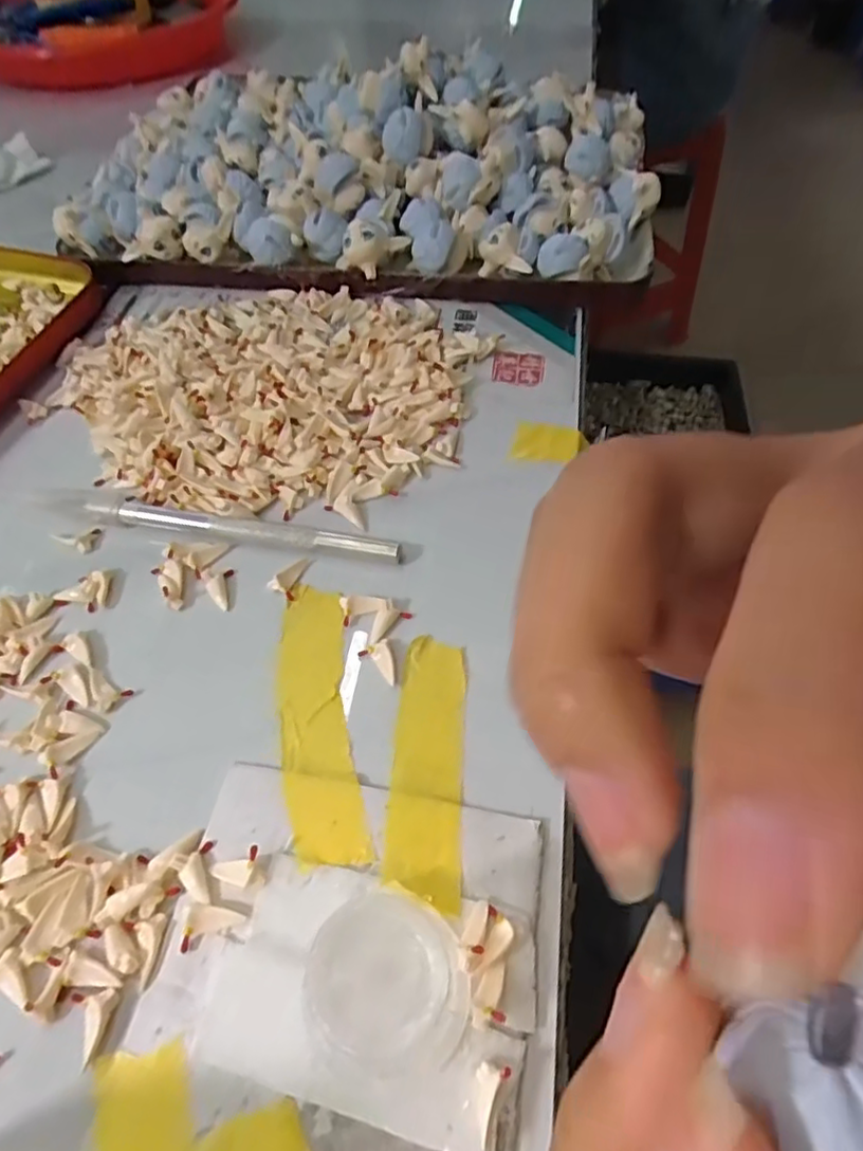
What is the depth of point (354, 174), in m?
0.344
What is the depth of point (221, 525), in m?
0.237
